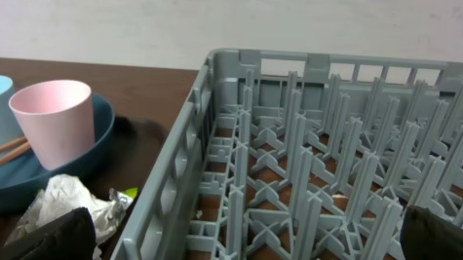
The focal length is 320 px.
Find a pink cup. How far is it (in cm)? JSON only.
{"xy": [62, 124], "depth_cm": 30.4}
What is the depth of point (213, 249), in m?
0.263
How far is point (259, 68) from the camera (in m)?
0.423
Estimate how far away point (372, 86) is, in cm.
39.0
